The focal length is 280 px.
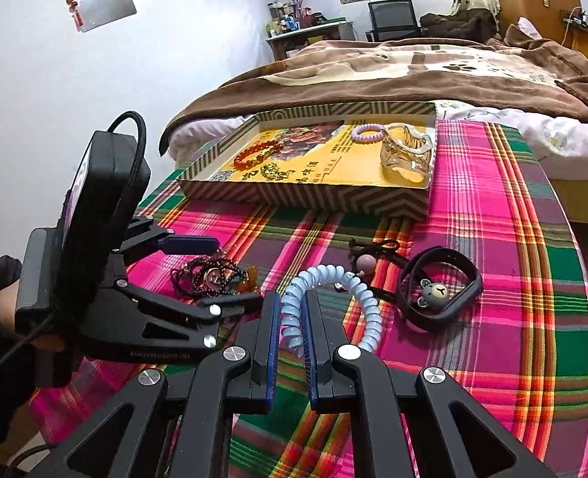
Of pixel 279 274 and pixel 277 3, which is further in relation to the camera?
pixel 277 3

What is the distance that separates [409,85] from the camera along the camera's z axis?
65.5 centimetres

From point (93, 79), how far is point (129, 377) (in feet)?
4.932

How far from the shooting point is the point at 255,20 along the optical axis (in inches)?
75.46

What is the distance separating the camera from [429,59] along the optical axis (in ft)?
2.938

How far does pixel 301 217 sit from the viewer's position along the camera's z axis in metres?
0.276

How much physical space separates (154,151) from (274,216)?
1456 millimetres

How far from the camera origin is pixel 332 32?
77.71 inches

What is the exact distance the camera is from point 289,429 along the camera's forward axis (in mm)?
134

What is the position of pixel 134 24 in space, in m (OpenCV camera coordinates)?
(-0.925, -1.248, 1.035)

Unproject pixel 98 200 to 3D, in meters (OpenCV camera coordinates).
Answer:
(-0.079, -0.015, 0.091)

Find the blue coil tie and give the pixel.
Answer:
(335, 301)

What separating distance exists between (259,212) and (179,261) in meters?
0.102

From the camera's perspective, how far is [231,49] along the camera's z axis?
5.811 feet

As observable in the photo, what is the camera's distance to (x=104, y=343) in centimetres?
10.8

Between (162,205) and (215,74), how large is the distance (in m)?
1.770

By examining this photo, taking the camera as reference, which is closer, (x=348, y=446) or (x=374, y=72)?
(x=348, y=446)

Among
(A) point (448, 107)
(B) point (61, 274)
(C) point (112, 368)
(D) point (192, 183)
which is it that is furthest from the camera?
(A) point (448, 107)
